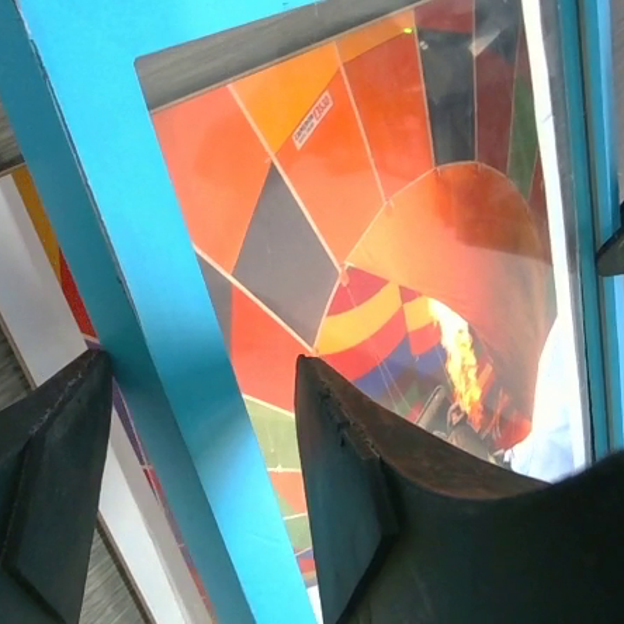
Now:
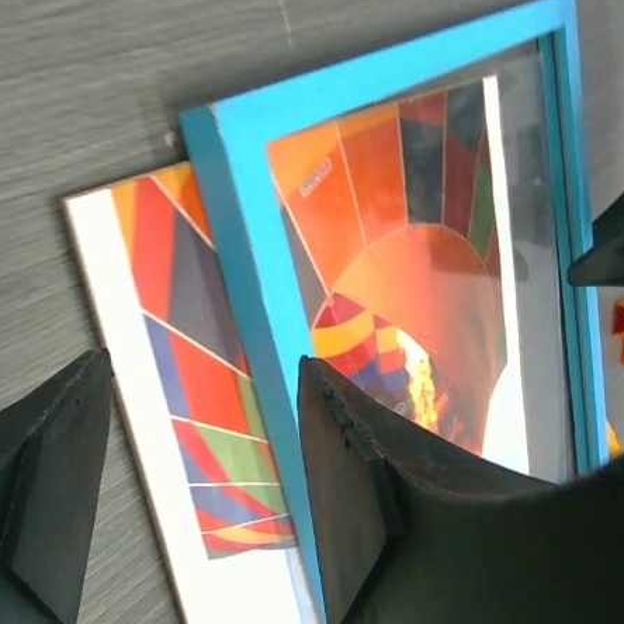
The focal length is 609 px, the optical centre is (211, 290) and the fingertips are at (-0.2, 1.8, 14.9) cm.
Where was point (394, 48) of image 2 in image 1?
out of view
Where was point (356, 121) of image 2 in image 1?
[361, 38]
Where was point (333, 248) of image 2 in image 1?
[343, 211]
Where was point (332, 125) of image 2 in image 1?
[329, 47]
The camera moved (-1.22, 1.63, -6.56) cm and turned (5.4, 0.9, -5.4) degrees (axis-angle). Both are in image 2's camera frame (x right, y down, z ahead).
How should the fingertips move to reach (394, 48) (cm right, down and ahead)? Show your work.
In image 1: out of view, so can't triangulate
Estimated depth ≈ 28.3 cm
Right of the camera = (x - centre x) × depth / focal length = (394 - 211) × 28.3 / 609 = 8.5 cm
Down from the camera = (y - centre y) × depth / focal length = (48 - 290) × 28.3 / 609 = -11.2 cm
Offset = (right, down, depth) - fingertips = (8.5, -11.2, 28.3) - (-0.2, 1.8, 14.9) = (8.7, -13.0, 13.4) cm
Would closing now pinch that exact spot? no
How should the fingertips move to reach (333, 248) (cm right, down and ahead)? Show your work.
In image 1: (343, 211)
Lens distortion: small
Without the rotation = (343, 211) rotated by (-5.4, -0.9, 5.4) degrees = (336, 281)
Shift in y = 281 - 248 = 33 px
Pixels from centre = 281 - 290 = -9 px
Depth = (focal length × move down - pixels from centre × move ahead) / shift = (609 × 1.63 - (-9) × (-6.56)) / 33 = (992.67 - 59.04) / 33 = 933.63 / 33 = 28.3 cm
Right of the camera = (x - centre x) × depth / focal length = (333 - 211) × 28.3 / 609 = 5.7 cm
Down from the camera = (y - centre y) × depth / focal length = (248 - 290) × 28.3 / 609 = -2.0 cm
Offset = (right, down, depth) - fingertips = (5.7, -2.0, 28.3) - (-0.2, 1.8, 14.9) = (5.9, -3.8, 13.4) cm
Would closing now pinch that exact spot? no
